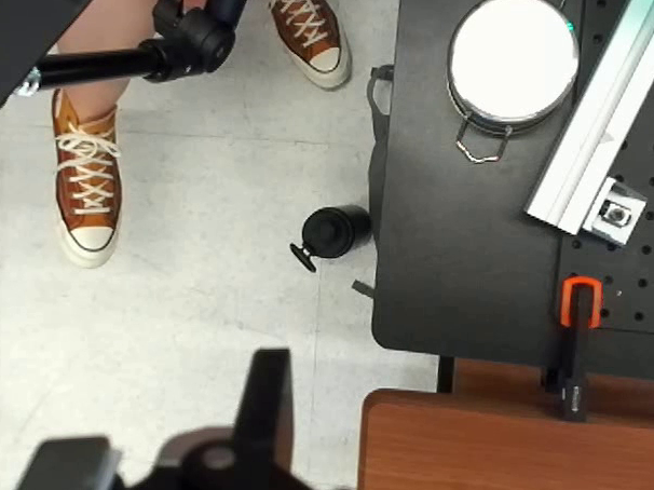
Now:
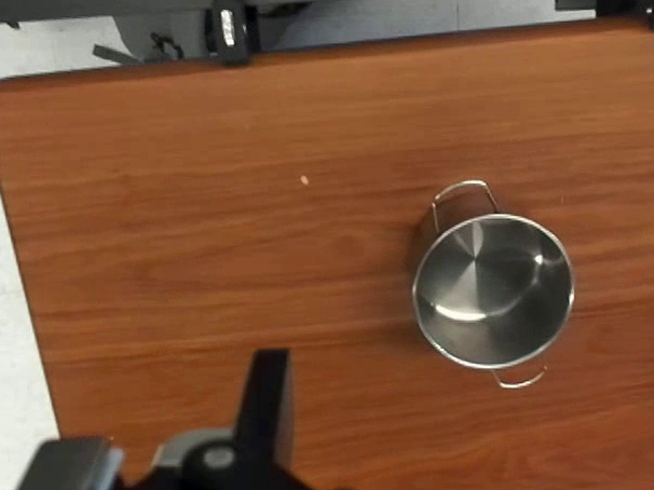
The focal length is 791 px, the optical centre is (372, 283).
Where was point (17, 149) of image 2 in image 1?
[385, 446]
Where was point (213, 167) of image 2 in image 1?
out of view
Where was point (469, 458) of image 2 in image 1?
out of view
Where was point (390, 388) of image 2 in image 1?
out of view
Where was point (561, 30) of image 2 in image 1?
out of view
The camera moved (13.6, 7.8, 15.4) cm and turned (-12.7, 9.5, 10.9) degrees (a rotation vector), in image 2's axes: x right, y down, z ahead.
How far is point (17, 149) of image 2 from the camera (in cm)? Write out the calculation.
Match in image 1: (385, 446)
Lens distortion: small
Corrected for the turn = (385, 446) rotated by (12.7, -9.5, -10.9) degrees = (268, 277)
Disparity in x = 268 - 17 = 251 px
Pixels from centre = 268 - 372 = -104 px
Depth = (focal length * move right - pixels from centre * move ahead) / disparity = (791 * 13.6 - (-104) * 15.4) / 251 = (10757.6 - (-1601.6)) / 251 = 12359.2 / 251 = 49.2 cm
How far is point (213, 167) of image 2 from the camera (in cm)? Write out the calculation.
Match in image 1: out of view, so can't triangulate
Depth: about 50.4 cm
